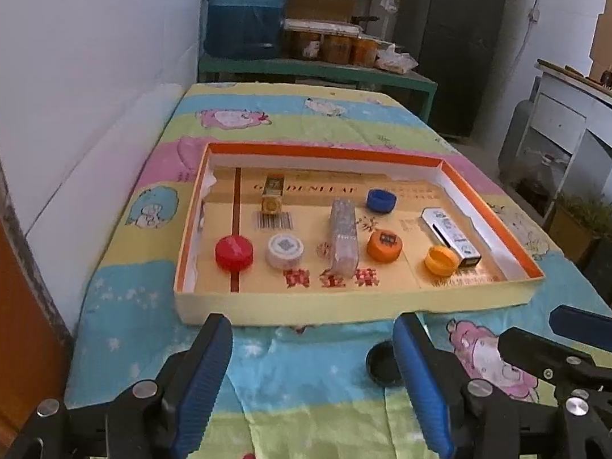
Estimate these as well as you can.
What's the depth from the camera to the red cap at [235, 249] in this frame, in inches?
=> roughly 10.3 in
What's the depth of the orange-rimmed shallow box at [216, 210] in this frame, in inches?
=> roughly 12.2 in
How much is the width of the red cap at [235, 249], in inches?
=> roughly 1.2 in
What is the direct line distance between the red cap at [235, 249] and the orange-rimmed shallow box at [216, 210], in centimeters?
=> roughly 6.4 cm
